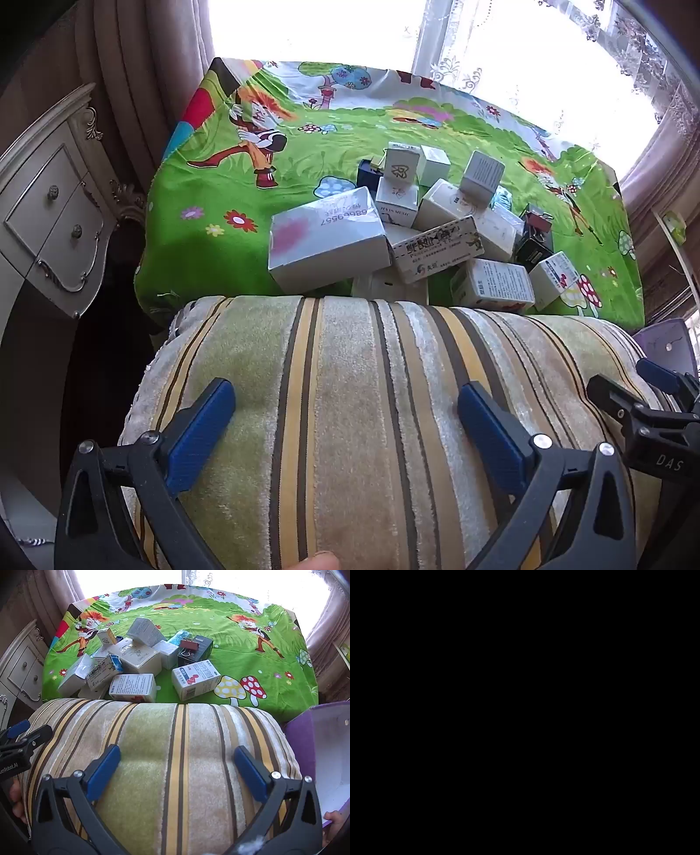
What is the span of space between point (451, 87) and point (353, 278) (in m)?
0.675

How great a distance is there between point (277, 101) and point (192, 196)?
1.040 feet

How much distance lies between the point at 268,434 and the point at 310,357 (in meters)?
0.042

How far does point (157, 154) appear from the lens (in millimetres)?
454

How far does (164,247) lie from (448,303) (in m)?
0.266

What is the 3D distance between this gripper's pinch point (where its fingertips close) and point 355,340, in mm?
17

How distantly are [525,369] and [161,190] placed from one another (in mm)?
340

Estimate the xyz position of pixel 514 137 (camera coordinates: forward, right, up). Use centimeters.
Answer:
(49.1, 43.2, 42.4)

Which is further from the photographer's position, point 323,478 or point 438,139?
point 438,139

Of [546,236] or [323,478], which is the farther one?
[546,236]

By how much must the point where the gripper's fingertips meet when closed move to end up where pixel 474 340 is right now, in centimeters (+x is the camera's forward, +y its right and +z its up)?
(0.7, 7.3, 1.4)

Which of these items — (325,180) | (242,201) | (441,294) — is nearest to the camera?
(441,294)

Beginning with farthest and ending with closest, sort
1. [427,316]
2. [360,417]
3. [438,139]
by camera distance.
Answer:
[438,139], [427,316], [360,417]

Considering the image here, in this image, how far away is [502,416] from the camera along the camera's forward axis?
0.081 m

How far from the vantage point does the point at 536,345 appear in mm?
138

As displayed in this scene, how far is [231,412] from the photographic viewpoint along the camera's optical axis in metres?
0.102

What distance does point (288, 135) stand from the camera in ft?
1.174

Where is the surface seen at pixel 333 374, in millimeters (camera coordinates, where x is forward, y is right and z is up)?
(118, -5, -32)

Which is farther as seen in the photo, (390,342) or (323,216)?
(323,216)

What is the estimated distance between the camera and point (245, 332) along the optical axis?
14.0cm

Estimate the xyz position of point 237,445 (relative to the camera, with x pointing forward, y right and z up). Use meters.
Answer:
(0.092, -0.043, -0.057)

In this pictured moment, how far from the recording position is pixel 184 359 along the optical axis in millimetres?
124

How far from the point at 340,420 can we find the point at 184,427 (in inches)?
2.38

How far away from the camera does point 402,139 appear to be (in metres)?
0.383

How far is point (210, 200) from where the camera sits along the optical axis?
23.1 cm

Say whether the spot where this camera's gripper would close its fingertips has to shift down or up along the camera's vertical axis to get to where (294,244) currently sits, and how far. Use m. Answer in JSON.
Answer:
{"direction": "up", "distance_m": 0.078}

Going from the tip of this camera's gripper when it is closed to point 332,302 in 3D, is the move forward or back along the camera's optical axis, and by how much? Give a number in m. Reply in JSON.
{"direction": "forward", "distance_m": 0.036}
